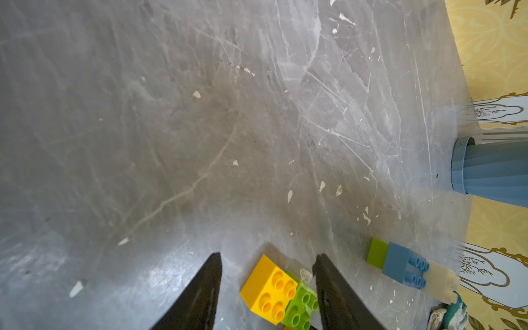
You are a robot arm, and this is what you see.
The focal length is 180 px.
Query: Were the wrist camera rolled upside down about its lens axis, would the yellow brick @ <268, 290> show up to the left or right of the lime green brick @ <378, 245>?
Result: right
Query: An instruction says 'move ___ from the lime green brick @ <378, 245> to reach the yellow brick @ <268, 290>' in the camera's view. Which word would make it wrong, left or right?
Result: right
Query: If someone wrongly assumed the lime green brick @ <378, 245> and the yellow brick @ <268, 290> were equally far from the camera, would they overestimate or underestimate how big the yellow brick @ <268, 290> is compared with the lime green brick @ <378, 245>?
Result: overestimate
